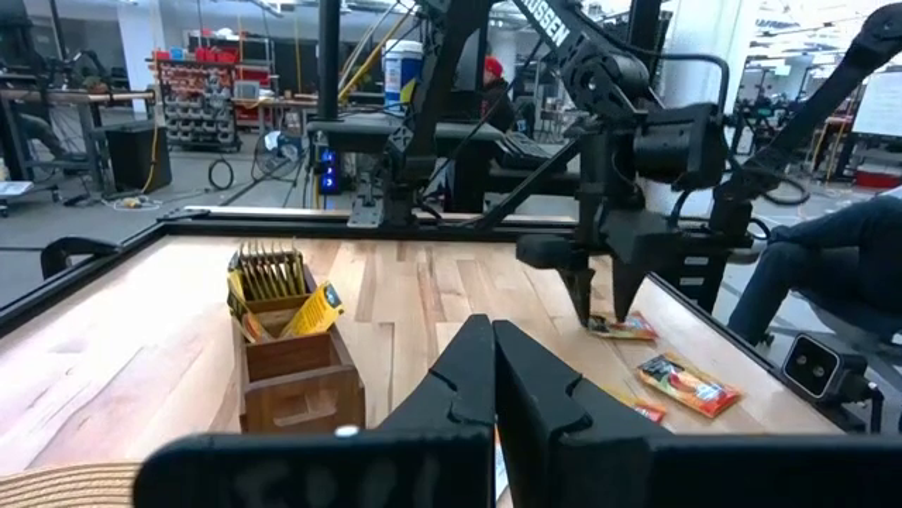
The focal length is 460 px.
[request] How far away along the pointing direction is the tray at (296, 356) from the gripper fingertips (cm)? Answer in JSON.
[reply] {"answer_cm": 23}
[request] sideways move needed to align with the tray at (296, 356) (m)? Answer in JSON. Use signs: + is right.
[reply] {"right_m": -0.14}
